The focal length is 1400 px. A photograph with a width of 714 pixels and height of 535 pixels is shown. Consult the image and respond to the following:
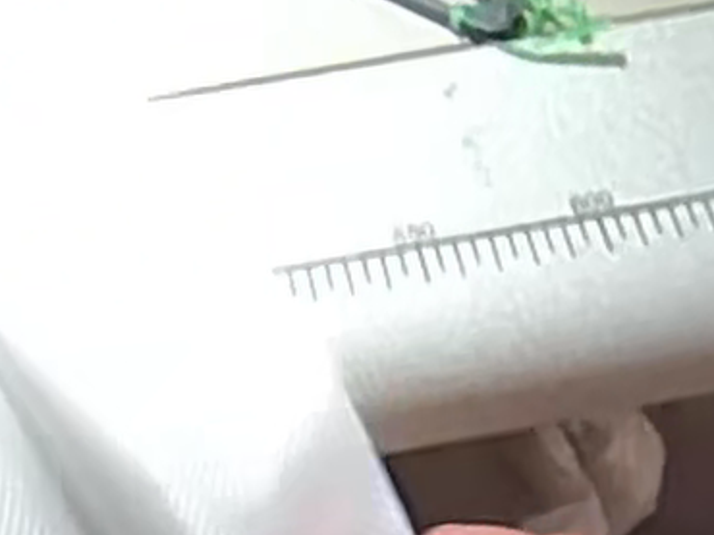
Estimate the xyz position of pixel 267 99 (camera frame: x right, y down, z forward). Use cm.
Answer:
(-2.6, -4.9, 40.7)

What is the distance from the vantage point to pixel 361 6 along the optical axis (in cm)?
42.0

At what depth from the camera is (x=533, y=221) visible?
381 mm

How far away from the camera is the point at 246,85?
41.0cm

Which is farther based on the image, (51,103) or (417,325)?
(51,103)

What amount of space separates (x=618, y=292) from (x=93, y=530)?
0.488 feet

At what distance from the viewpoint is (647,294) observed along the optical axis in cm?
37.1

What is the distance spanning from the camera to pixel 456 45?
413mm

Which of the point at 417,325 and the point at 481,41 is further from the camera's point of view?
the point at 481,41

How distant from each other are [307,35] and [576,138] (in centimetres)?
8.6

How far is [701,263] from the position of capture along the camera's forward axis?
1.229 ft

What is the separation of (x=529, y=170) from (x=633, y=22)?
65mm

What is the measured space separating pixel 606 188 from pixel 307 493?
0.395 ft

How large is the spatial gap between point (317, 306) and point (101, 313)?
0.184ft

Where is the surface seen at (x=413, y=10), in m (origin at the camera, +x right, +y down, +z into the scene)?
(0.017, -0.076, 0.416)

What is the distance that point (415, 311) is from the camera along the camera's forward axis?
36.5 cm

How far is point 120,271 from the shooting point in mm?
365

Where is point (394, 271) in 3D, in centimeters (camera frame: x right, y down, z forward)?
(1.0, 0.1, 37.1)

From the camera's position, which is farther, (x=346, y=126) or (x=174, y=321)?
(x=346, y=126)

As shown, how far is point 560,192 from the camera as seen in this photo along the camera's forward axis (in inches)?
15.18

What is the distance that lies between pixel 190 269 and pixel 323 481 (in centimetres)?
6.9
